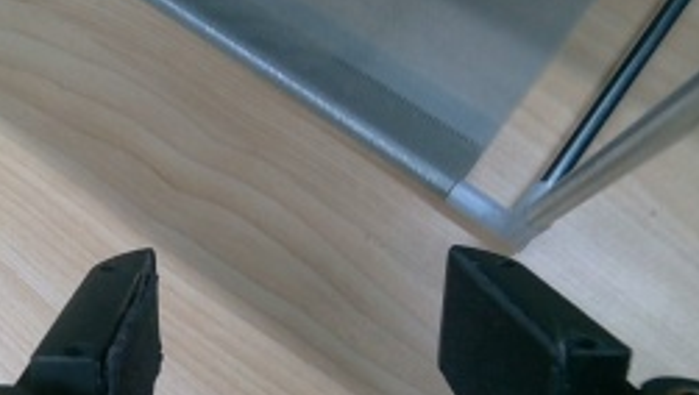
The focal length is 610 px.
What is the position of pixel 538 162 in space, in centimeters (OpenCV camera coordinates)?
(7.6, -1.4, 26.5)

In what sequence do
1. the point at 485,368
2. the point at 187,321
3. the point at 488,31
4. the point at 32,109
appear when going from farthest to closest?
the point at 488,31, the point at 32,109, the point at 187,321, the point at 485,368

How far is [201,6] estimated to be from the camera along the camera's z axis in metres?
0.27

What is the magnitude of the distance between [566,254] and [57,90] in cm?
22.5

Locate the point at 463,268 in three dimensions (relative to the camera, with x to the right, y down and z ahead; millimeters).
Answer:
(17, 11, 98)

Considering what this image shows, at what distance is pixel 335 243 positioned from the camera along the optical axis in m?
0.25

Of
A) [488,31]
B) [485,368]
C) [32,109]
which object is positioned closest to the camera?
[485,368]

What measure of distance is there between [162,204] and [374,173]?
0.290 feet

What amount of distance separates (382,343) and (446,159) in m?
0.08

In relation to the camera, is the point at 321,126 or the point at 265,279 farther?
the point at 321,126

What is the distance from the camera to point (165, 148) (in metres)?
0.25

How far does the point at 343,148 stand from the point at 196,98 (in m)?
0.07

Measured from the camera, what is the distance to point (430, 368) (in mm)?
234

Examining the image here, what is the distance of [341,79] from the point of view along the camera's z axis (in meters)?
0.27

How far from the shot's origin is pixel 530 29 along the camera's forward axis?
28.3cm

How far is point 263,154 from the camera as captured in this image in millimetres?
255

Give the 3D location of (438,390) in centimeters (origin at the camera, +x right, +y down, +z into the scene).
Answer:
(3.3, 7.3, 23.2)

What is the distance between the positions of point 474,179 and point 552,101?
0.05 metres

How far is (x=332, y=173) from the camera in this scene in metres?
0.26

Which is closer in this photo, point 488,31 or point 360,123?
point 360,123

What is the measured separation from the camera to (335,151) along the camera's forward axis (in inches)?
10.17

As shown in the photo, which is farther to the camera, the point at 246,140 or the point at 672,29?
the point at 672,29

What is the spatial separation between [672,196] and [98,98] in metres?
0.24
